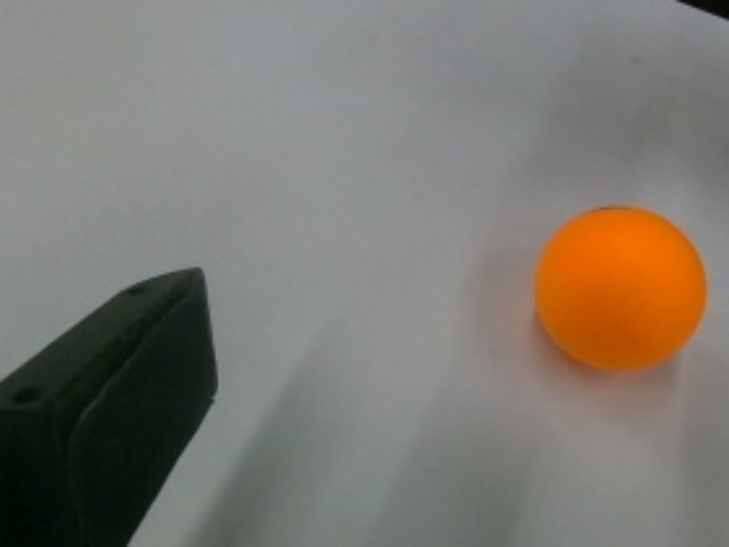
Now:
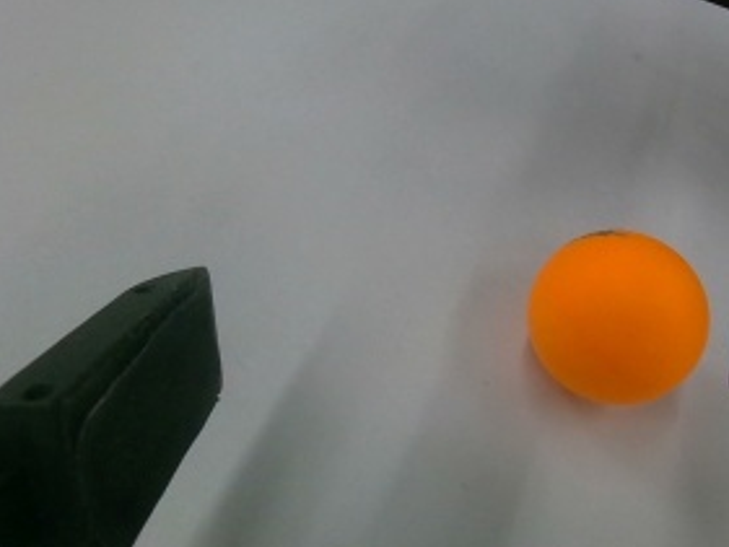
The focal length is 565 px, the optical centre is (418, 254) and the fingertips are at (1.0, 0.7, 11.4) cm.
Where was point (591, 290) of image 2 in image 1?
[595, 259]
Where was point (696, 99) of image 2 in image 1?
[692, 100]
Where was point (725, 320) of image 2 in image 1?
[727, 303]
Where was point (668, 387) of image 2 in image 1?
[669, 352]
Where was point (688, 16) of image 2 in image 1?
[685, 25]
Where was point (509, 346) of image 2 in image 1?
[516, 320]
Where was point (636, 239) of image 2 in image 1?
[636, 213]
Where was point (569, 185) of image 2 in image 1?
[572, 176]
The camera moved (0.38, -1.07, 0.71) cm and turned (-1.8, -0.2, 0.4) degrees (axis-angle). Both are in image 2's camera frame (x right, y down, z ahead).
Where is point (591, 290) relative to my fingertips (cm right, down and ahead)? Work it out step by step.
Match in image 1: (595, 259)
Lens distortion: small
Without the rotation = (595, 259) rotated by (1.8, 0.2, -0.4) degrees = (597, 240)
Parallax in y = 240 - 290 = -50 px
Pixels from centre = 240 - 254 = -14 px
Depth = (focal length * move down - pixels from centre * move ahead) / parallax = (565 * (-1.07) - (-14) * 0.71) / (-50) = (-604.55 - (-9.94)) / (-50) = -594.61 / (-50) = 11.9 cm
Right of the camera = (x - centre x) * depth / focal length = (591 - 418) * 11.9 / 565 = 3.6 cm
Down from the camera = (y - centre y) * depth / focal length = (290 - 254) * 11.9 / 565 = 0.8 cm
Offset = (right, down, depth) - fingertips = (3.6, 0.8, 11.9) - (1.0, 0.7, 11.4) = (2.6, 0.1, 0.5) cm
Between the fingers? maybe
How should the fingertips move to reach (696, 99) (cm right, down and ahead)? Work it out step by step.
Match in image 1: (692, 100)
Lens distortion: small
Without the rotation = (692, 100) rotated by (1.8, 0.2, -0.4) degrees = (696, 79)
Parallax in y = 79 - 99 = -20 px
Pixels from centre = 79 - 254 = -175 px
Depth = (focal length * move down - pixels from centre * move ahead) / parallax = (565 * (-1.07) - (-175) * 0.71) / (-20) = (-604.55 - (-124.25)) / (-20) = -480.3 / (-20) = 24.0 cm
Right of the camera: about 12.0 cm
Down from the camera: about -6.7 cm
Offset = (right, down, depth) - fingertips = (12.0, -6.7, 24.0) - (1.0, 0.7, 11.4) = (11.0, -7.4, 12.6) cm
Between the fingers? no
